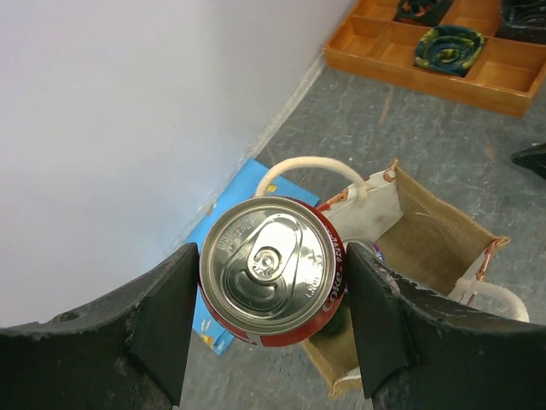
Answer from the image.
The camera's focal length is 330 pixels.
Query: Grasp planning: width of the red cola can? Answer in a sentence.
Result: A gripper closing on the red cola can needs an opening of about 5.6 centimeters.
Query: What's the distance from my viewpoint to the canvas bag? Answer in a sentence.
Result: In camera coordinates, the canvas bag has a depth of 45.8 centimeters.
